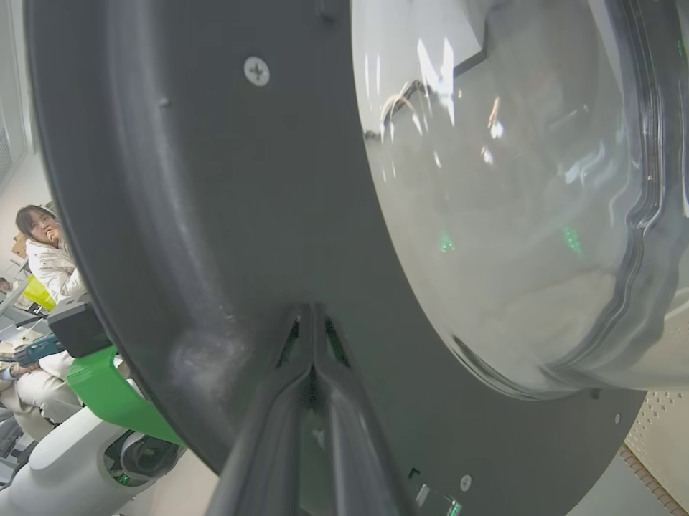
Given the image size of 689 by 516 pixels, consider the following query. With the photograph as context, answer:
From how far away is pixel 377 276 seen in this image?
14.2 cm

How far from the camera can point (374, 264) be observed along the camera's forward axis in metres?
0.141

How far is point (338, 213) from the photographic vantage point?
131 mm

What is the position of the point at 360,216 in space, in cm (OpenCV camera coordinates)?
(0.6, -1.6, 13.7)

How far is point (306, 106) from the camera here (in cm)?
12.1

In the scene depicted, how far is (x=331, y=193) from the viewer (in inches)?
5.07

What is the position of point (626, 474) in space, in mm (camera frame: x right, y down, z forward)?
(319, 246, 421)

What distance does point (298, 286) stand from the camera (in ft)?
0.385

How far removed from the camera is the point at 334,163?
0.424 ft

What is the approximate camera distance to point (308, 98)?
12.1cm

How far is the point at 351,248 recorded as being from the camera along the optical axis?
13.4 centimetres
